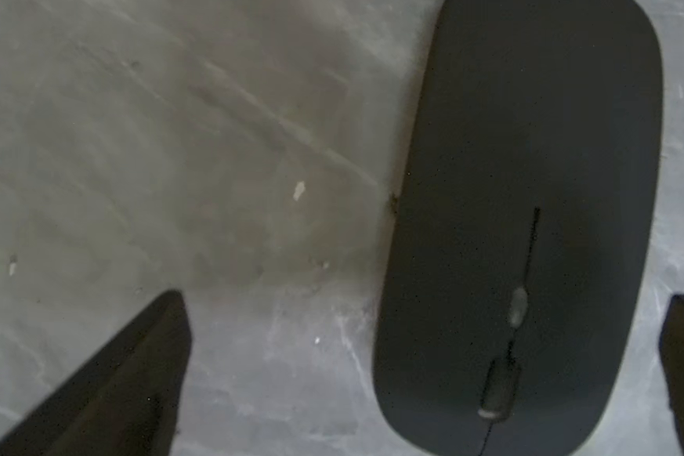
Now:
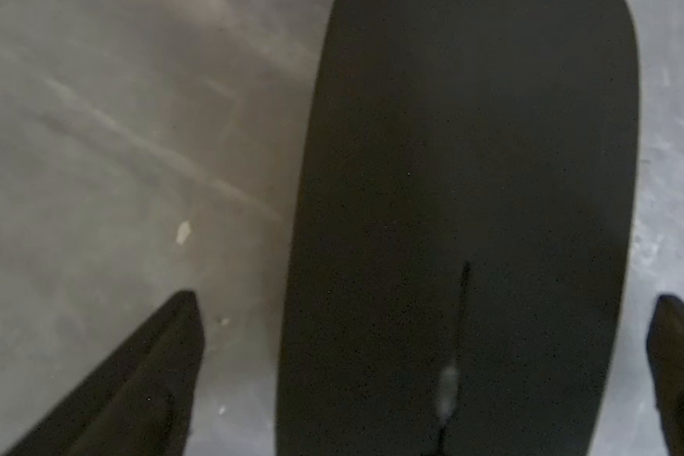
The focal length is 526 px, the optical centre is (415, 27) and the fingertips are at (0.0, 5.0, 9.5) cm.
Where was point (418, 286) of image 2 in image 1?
[485, 241]
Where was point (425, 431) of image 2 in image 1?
[498, 339]
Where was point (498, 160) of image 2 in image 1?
[552, 145]
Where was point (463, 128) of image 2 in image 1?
[527, 118]
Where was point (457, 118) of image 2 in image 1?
[523, 110]
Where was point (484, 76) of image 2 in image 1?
[545, 79]
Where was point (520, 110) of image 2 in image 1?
[570, 107]
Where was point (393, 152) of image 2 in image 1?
[473, 133]
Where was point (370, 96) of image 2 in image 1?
[458, 89]
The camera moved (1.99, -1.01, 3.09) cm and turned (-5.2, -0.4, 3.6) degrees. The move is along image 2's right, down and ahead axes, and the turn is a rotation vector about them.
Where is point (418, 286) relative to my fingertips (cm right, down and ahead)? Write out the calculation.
In image 1: (485, 241)
Lens distortion: small
With the camera's turn undone = (485, 241) rotated by (5.2, 0.4, -3.6) degrees = (498, 183)
Shift in y = 183 − 286 = -103 px
Pixels from centre = 183 − 27 = 156 px
Depth = (focal length × move down − pixels from centre × move ahead) ÷ shift = (526 × (-1.01) − 156 × 3.09) ÷ (-103) = (-531.26 − 482.04) ÷ (-103) = -1013.3 ÷ (-103) = 9.8 cm
Right of the camera ≈ 0.1 cm
Down from the camera ≈ 4.5 cm
Offset = (right, down, depth) − fingertips = (0.1, 4.5, 9.8) − (0.0, 5.0, 9.5) = (0.1, -0.5, 0.3) cm
Is that point where the fingertips would close? yes
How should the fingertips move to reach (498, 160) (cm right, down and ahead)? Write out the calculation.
In image 1: (552, 145)
Lens distortion: small
With the camera's turn undone = (552, 145) rotated by (5.2, 0.4, -3.6) degrees = (559, 87)
Shift in y = 87 − 160 = -73 px
Pixels from centre = 87 − 27 = 60 px
Depth = (focal length × move down − pixels from centre × move ahead) ÷ shift = (526 × (-1.01) − 60 × 3.09) ÷ (-73) = (-531.26 − 185.4) ÷ (-73) = -716.66 ÷ (-73) = 9.8 cm
Right of the camera ≈ 1.6 cm
Down from the camera ≈ 2.3 cm
Offset = (right, down, depth) − fingertips = (1.6, 2.3, 9.8) − (0.0, 5.0, 9.5) = (1.6, -2.7, 0.3) cm
Is that point where the fingertips would close? no
